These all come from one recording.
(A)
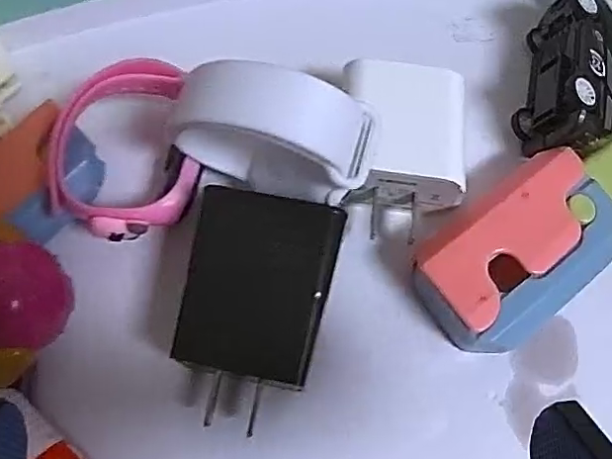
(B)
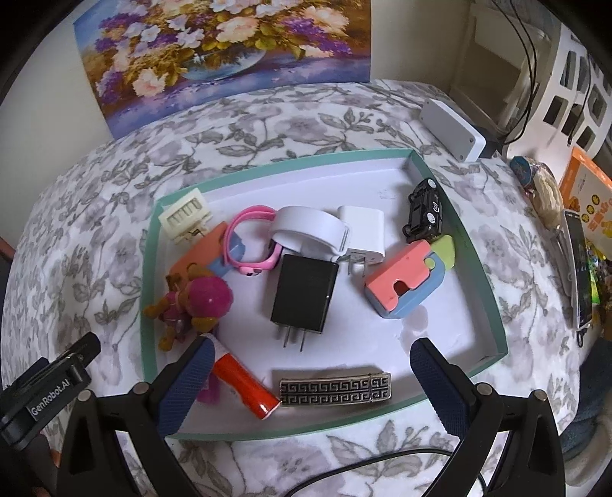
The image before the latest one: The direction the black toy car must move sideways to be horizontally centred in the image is left.
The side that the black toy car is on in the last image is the right.
